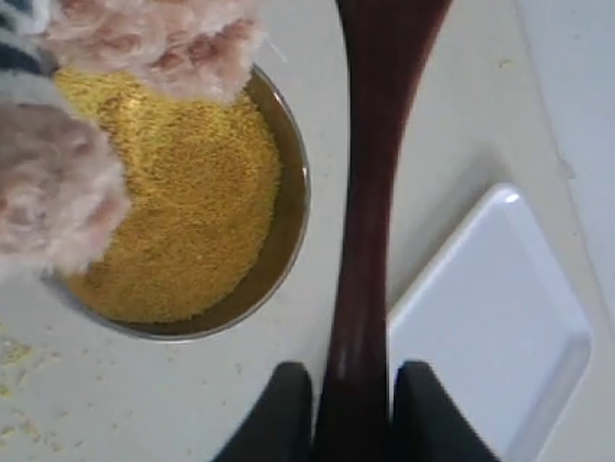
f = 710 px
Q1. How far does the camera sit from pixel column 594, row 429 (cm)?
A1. 63 centimetres.

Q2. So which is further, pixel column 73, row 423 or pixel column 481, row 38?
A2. Pixel column 481, row 38.

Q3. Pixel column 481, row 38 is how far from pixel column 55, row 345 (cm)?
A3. 38 centimetres.

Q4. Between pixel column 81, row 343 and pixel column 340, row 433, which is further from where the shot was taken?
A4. Pixel column 81, row 343.

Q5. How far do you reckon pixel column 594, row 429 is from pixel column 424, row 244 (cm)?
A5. 27 centimetres.

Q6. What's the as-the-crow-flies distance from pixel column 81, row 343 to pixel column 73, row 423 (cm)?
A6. 4 centimetres.

